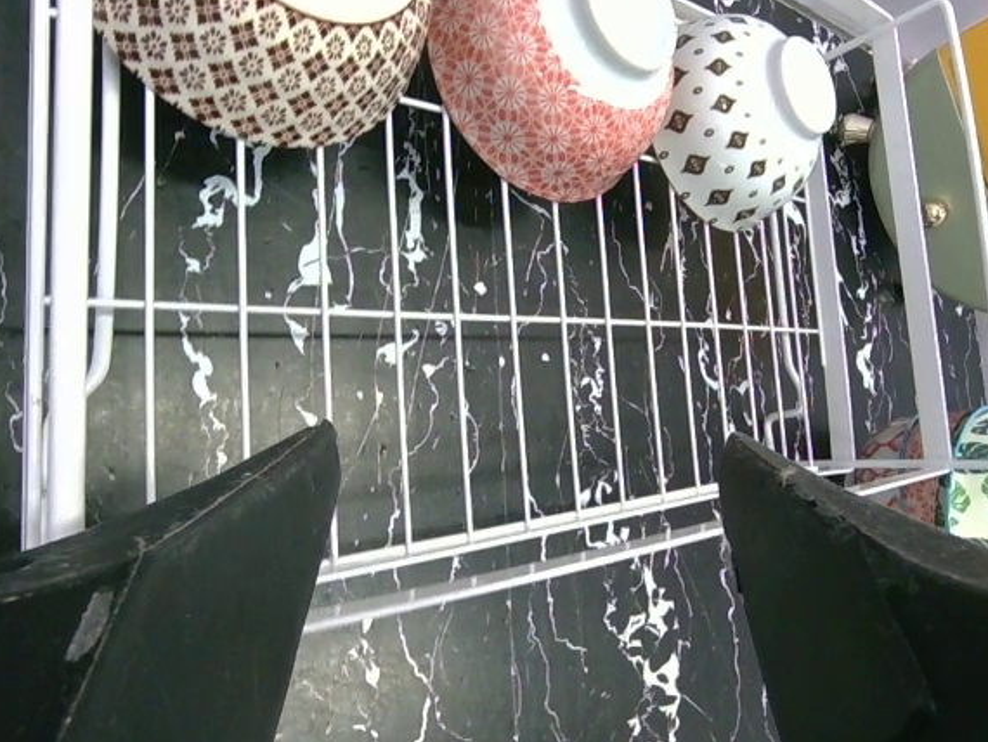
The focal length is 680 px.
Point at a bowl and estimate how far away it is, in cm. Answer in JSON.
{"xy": [286, 44], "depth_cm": 19.1}
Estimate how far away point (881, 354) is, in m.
0.556
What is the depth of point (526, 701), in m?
0.310
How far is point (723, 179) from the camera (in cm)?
33.1
